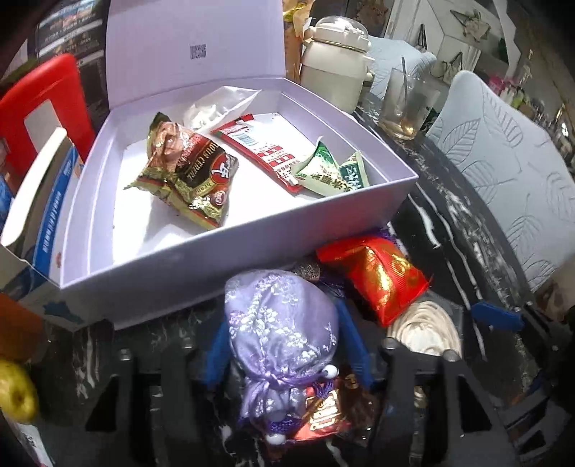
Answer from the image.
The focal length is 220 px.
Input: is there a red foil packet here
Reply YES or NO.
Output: YES
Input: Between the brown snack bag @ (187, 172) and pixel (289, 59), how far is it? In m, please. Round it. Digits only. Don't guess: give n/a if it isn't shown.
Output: 0.24
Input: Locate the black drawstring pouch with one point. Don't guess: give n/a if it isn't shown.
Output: n/a
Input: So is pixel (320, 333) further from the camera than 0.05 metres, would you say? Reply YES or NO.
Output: YES
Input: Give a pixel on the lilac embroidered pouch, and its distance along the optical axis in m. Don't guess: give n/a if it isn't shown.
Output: (284, 330), 0.09 metres
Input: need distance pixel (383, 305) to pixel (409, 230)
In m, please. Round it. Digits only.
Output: 0.11
